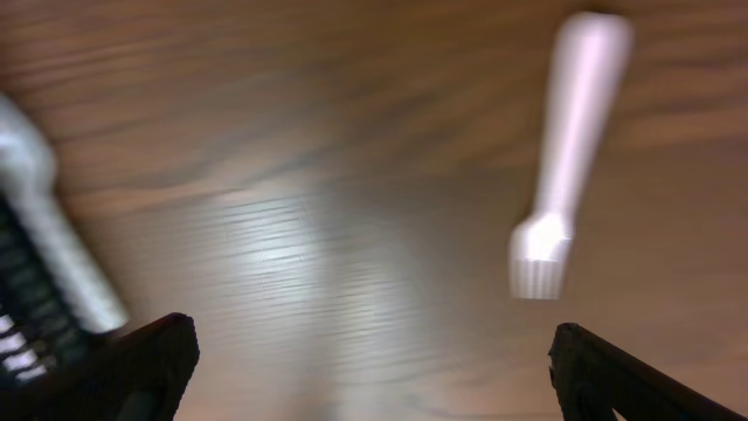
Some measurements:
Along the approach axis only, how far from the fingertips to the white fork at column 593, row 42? 12.7 cm.
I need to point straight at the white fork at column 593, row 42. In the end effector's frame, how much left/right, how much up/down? You'd move 10.6 cm right and 6.9 cm up.
